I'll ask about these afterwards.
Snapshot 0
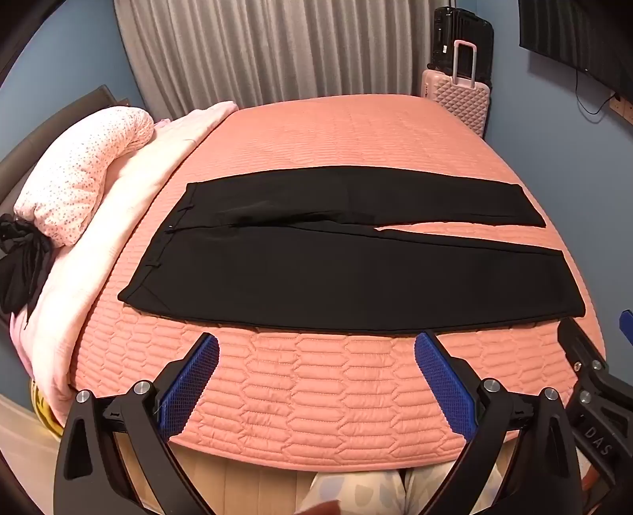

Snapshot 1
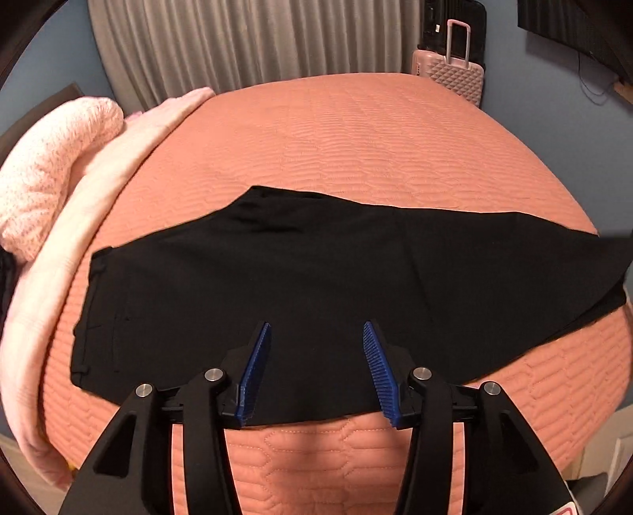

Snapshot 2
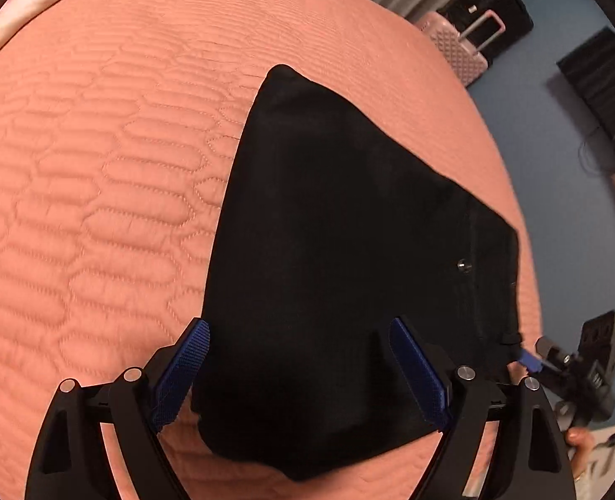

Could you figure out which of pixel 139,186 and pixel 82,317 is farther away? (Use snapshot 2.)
Pixel 139,186.
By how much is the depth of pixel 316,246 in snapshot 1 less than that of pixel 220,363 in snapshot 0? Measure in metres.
0.045m.
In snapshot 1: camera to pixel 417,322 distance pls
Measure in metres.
0.212m.
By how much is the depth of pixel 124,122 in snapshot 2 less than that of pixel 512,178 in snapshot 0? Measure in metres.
0.428m.
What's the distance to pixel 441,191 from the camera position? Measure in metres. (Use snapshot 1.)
0.355m.
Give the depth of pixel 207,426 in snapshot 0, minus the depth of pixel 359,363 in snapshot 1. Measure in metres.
0.064m.
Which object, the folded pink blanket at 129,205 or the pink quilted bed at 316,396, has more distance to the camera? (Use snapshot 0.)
The folded pink blanket.
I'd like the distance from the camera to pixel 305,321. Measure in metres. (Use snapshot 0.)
0.344m.
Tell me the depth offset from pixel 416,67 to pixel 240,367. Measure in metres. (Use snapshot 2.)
-0.393m.
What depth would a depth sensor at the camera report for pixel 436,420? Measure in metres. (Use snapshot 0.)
0.238m.
